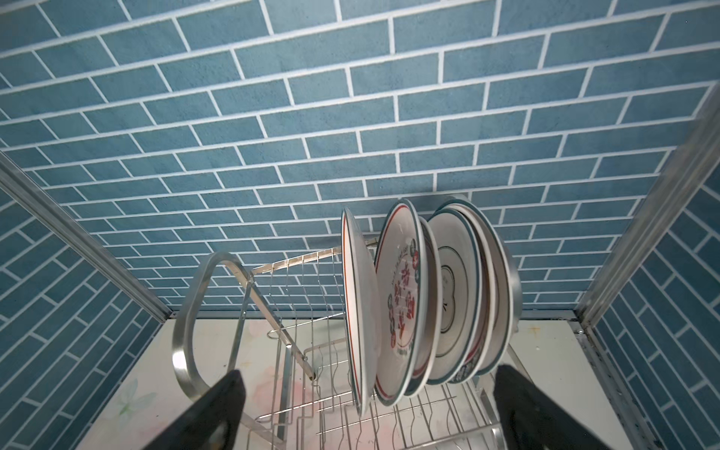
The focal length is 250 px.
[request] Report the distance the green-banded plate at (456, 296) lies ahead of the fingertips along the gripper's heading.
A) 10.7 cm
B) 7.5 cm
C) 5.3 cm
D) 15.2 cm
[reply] D)
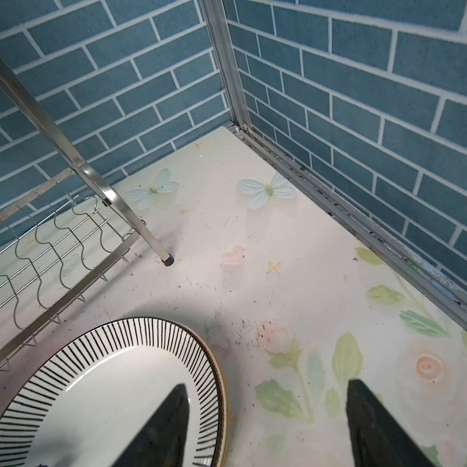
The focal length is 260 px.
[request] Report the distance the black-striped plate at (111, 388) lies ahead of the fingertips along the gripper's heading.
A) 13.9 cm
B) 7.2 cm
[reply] A)
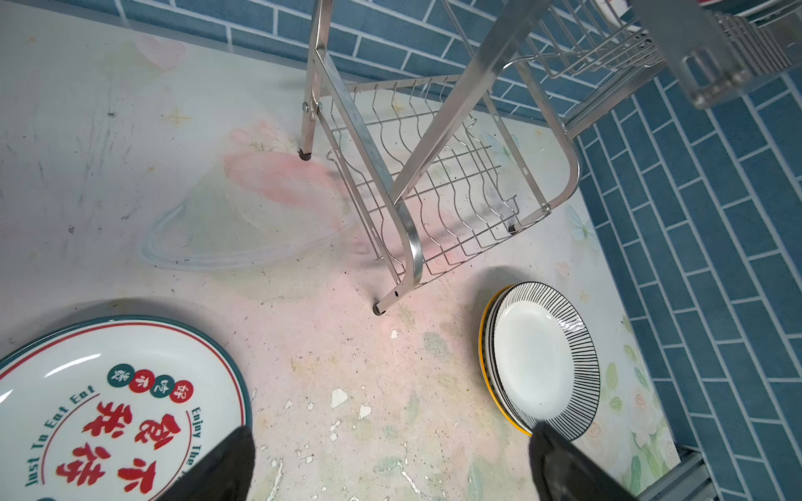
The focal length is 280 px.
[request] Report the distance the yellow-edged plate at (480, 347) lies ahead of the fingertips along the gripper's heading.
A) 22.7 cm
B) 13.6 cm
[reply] A)
